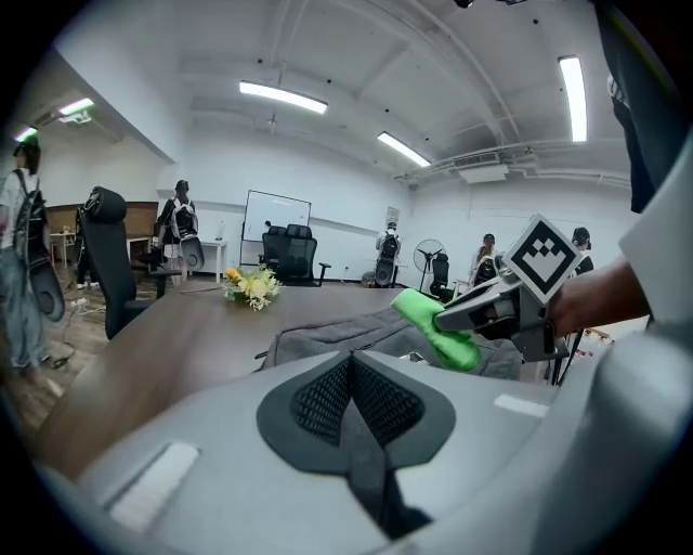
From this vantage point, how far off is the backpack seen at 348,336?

That's 1.0 feet.

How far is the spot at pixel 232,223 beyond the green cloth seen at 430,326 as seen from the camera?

About 8.0 feet.

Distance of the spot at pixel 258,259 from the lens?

That's 9.3 feet.

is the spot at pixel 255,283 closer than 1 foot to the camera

No.

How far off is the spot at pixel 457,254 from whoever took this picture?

It's 10.7 feet away.

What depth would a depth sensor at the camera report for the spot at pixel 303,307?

Roughly 1.7 feet from the viewpoint.

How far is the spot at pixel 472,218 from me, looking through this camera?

9.7 feet or so.

